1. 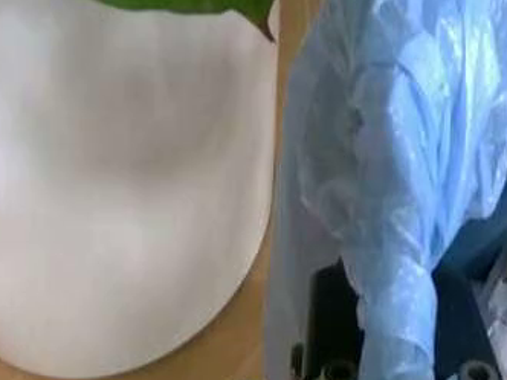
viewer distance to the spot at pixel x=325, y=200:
11 centimetres
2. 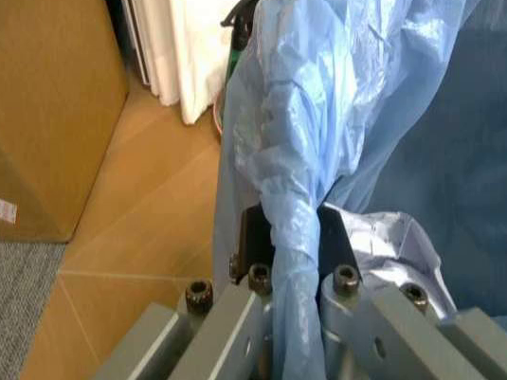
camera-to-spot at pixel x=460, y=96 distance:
19 centimetres
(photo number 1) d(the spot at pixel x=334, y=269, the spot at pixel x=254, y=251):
38 centimetres
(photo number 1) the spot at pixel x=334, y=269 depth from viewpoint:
12 centimetres
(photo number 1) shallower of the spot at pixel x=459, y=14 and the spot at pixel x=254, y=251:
the spot at pixel x=459, y=14
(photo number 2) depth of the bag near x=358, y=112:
12 centimetres
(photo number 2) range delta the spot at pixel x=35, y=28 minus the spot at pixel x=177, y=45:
-14 centimetres
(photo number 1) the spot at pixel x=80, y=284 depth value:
37 centimetres
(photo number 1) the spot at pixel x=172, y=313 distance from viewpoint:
43 centimetres
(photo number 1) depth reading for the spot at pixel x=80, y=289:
37 centimetres
